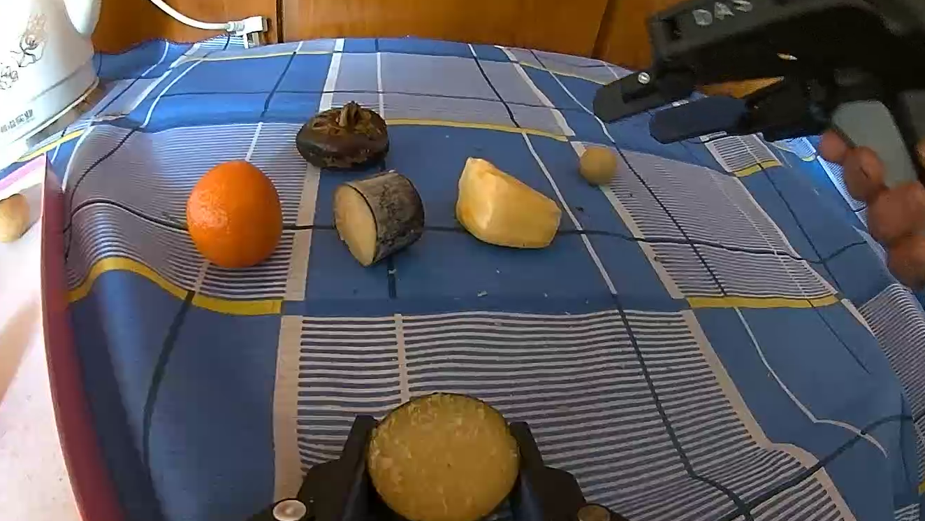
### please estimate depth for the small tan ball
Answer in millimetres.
234 mm

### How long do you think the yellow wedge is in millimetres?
48 mm

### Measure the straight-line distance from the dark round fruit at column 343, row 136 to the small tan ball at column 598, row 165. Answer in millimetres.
148 mm

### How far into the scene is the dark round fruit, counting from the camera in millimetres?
198 mm

